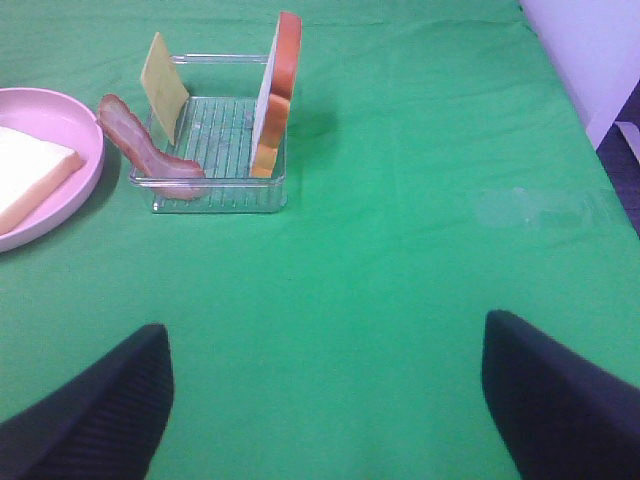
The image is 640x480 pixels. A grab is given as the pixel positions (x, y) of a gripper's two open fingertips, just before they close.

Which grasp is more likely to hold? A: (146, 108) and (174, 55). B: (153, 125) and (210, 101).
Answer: A

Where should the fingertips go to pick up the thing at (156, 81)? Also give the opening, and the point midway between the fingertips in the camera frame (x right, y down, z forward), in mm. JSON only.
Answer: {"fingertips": [[144, 108], [176, 55]], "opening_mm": 90, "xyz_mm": [-159, -141, 503]}

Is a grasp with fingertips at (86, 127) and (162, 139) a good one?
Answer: Yes

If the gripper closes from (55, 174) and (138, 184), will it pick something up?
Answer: No

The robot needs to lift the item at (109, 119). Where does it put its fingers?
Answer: [[163, 211], [194, 150]]

